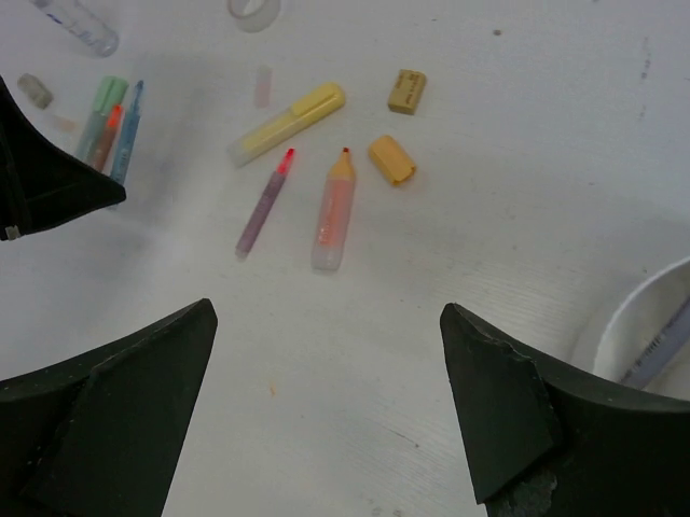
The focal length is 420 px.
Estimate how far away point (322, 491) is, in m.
0.313
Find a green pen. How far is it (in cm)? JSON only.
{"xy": [111, 92], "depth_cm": 45.3}
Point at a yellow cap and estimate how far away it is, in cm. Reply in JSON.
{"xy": [389, 156], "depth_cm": 33.2}
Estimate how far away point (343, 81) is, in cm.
37.8
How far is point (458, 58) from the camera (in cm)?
34.7
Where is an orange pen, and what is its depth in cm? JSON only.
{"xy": [106, 140], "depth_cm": 44.9}
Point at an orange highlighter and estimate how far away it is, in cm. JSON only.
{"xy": [339, 193], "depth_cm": 34.4}
